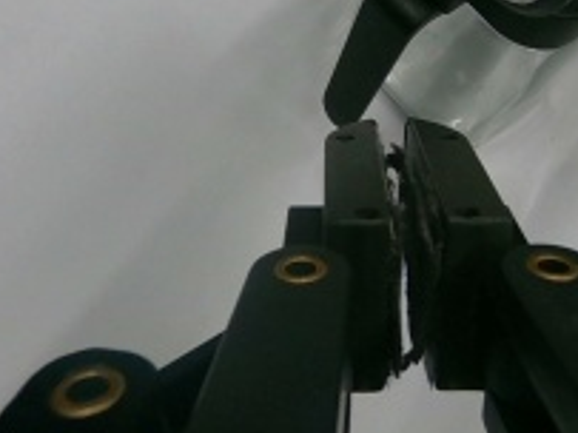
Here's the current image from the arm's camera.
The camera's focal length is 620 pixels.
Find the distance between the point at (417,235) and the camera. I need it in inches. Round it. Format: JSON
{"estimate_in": 4}
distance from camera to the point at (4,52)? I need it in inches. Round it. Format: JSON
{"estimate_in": 9}
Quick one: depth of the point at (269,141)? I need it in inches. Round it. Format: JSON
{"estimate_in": 9}
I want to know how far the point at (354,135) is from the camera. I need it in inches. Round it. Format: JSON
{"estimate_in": 5}
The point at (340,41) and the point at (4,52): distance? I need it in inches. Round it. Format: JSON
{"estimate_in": 5}
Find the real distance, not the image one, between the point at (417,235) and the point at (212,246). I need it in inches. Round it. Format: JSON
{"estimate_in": 5}
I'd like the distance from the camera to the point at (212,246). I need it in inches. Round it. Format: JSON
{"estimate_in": 8}
